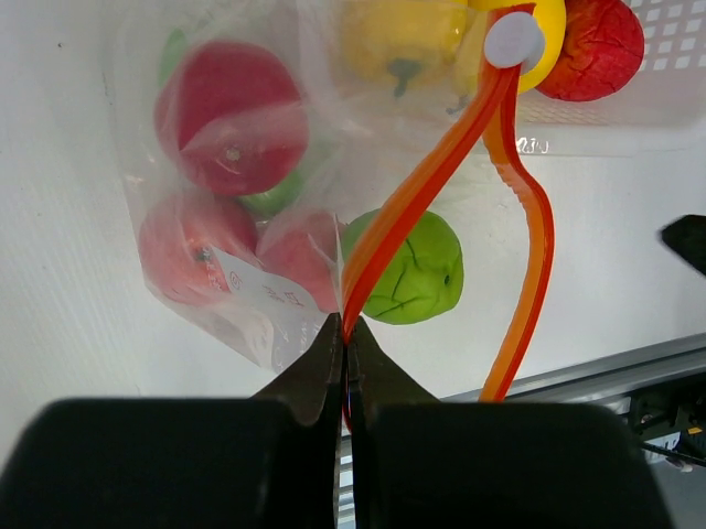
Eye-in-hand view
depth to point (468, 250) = 37.5 centimeters.
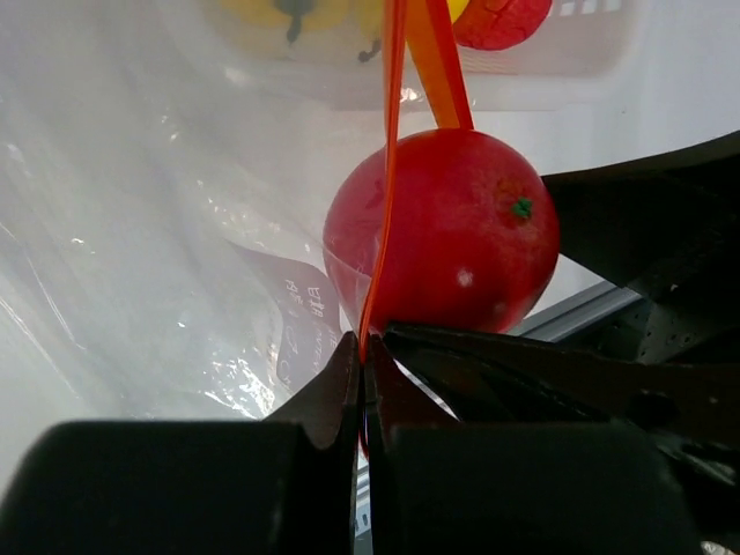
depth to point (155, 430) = 3.3 centimeters.
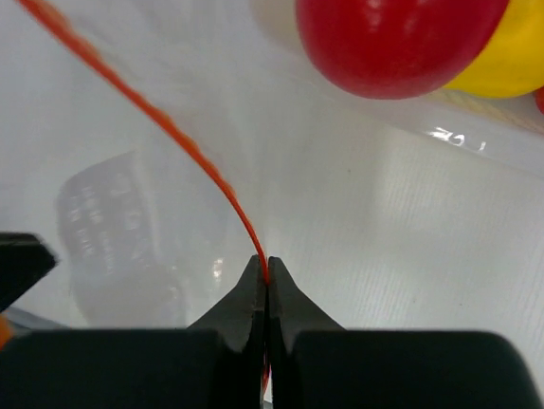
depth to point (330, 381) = 3.0 centimeters.
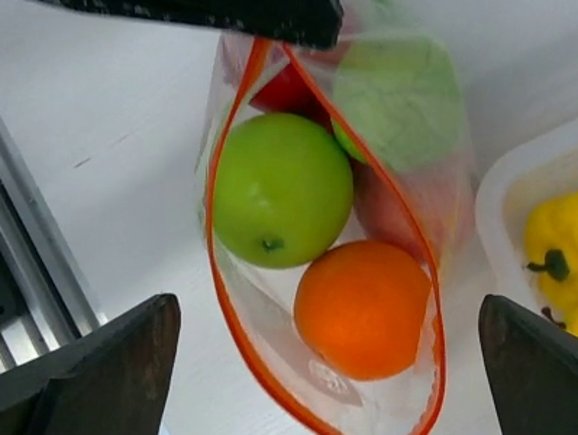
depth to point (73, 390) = 9.1 centimeters.
